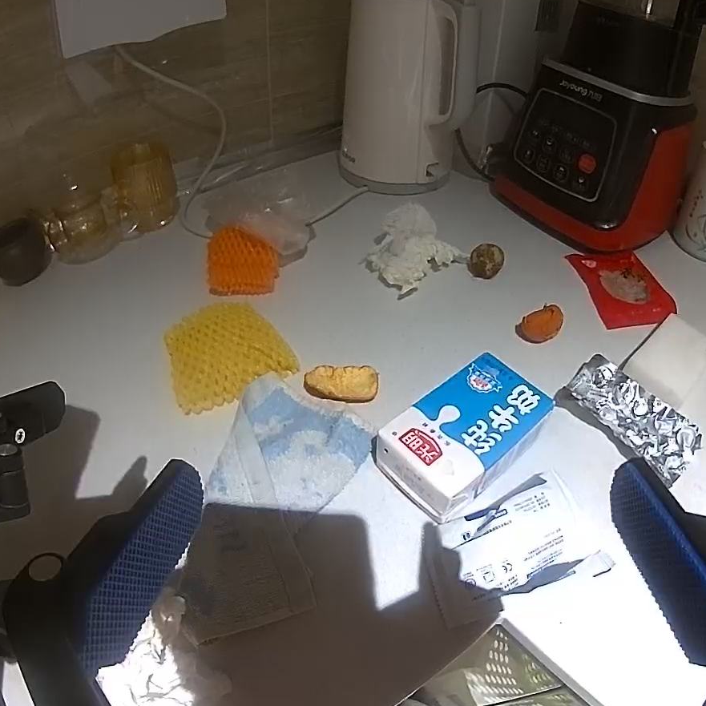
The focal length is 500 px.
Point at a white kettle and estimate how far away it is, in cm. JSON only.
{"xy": [413, 41], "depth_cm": 47.1}
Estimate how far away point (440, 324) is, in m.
0.429
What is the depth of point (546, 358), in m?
0.405
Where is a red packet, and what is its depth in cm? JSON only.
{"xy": [627, 294], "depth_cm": 46.4}
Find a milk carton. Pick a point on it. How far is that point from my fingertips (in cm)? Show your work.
Where the fingertips would meet: pixel (407, 461), depth ≈ 12.9 cm
Milk carton: pixel (448, 446), depth ≈ 28.8 cm
Ahead = object depth - fingertip depth = 28.8 - 12.9 = 15.9 cm
Right of the fingertips ≈ 2.6 cm
Down from the fingertips ≈ 3.6 cm
Distance = √(ahead² + right² + down²) = √(15.9² + 2.6² + 3.6²) = 16.5 cm
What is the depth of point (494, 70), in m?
0.554
